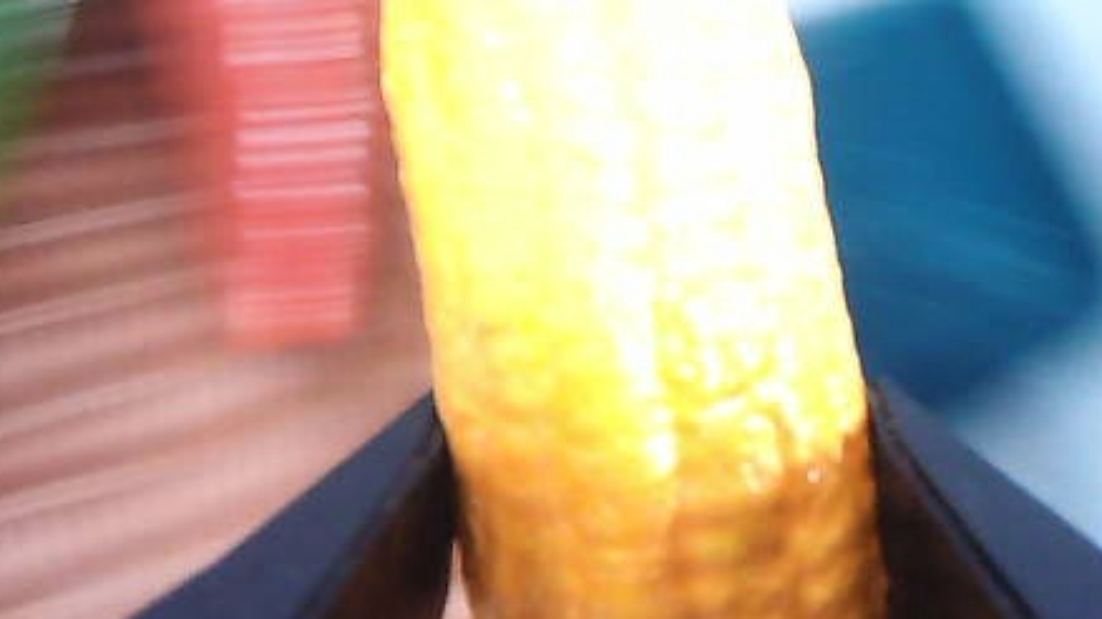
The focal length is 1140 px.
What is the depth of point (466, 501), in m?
0.103
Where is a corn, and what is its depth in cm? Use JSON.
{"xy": [610, 240], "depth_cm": 9.2}
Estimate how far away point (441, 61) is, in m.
0.098
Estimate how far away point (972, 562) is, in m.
0.086
